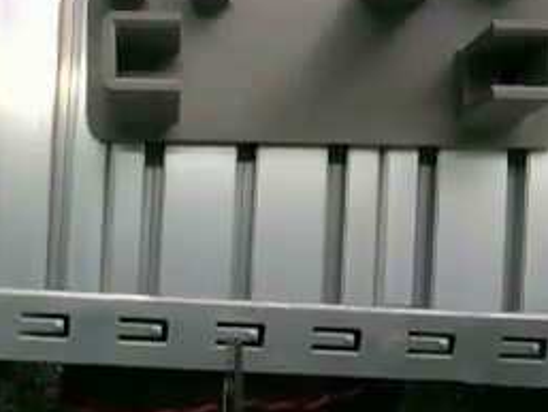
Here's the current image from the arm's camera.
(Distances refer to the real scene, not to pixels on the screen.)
Q: What is the distance between pixel column 43, row 148 and pixel column 69, row 317, measured point to point?
A: Approximately 18.8 centimeters
Q: Pixel column 514, row 133 is how far from the camera?
A: Approximately 38.4 centimeters
Q: How far does the camera sit from pixel column 43, row 148?
A: Approximately 35.9 centimeters
